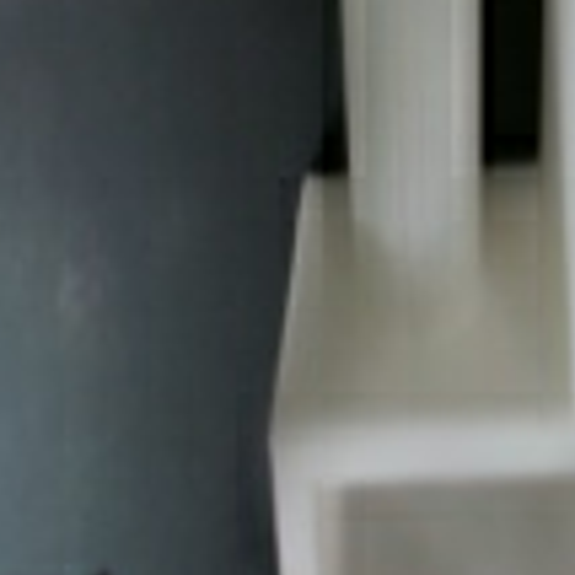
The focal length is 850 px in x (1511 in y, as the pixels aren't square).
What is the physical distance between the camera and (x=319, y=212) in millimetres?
112

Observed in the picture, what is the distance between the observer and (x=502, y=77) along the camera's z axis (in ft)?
0.355

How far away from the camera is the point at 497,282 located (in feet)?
0.325

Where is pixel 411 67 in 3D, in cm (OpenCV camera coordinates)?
(1.3, -1.3, 8.9)

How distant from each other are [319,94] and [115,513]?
0.171 feet

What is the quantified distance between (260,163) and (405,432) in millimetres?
37

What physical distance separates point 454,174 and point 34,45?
5.7 cm

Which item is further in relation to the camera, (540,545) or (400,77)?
(540,545)

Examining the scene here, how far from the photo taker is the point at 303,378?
0.310 feet

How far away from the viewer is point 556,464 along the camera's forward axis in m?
0.087

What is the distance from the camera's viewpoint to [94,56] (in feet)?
0.378

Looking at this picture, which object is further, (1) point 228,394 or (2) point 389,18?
(1) point 228,394

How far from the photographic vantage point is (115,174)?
0.120 m

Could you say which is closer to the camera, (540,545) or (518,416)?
(518,416)

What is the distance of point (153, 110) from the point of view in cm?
11.6

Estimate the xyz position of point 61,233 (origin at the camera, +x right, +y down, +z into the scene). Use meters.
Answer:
(-0.031, -0.004, 0.124)

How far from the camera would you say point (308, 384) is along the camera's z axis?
0.094 meters

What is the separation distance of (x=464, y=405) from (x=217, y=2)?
0.045 metres

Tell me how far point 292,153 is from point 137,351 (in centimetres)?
3.0

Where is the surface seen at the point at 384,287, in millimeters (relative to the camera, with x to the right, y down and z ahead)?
(11, 0, 99)
